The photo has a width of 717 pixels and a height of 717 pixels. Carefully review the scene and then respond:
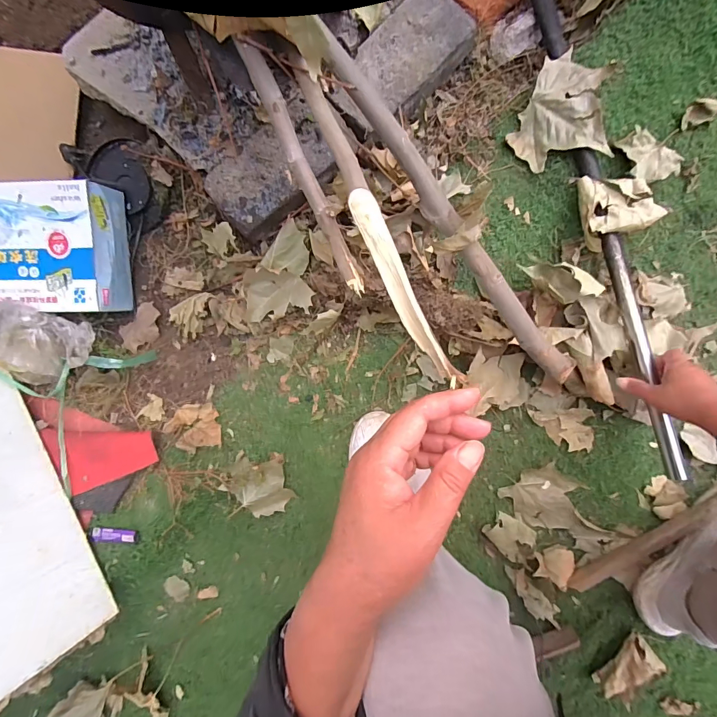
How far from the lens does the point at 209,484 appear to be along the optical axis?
25.85 inches

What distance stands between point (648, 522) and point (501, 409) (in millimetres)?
298

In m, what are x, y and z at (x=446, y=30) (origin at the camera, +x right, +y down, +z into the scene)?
(0.133, -0.495, 0.606)

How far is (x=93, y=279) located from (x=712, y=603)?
3.194ft

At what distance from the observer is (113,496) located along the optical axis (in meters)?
0.67

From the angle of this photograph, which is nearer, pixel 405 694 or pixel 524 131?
pixel 405 694

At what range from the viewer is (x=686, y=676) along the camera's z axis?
658mm

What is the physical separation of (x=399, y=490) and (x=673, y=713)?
2.648 ft

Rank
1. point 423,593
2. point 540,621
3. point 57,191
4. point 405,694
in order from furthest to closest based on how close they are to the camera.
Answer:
point 540,621, point 57,191, point 423,593, point 405,694

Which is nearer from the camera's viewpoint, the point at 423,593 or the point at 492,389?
the point at 423,593

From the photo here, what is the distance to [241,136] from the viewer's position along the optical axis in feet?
2.03

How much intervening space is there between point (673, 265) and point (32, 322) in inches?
39.67

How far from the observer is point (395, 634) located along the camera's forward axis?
26.0 centimetres

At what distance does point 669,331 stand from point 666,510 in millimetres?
289

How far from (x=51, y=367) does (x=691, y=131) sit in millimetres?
1067

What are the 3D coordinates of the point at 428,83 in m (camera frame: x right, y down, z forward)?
(0.107, -0.420, 0.613)

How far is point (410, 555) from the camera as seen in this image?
222 mm

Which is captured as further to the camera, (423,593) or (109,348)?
(109,348)

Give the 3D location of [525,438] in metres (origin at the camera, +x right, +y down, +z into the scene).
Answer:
(0.280, 0.135, 0.675)

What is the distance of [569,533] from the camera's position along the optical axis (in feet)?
2.19

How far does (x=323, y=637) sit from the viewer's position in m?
0.23

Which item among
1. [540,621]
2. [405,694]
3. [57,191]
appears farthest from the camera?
[540,621]

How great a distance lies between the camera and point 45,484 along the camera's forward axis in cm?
65.8
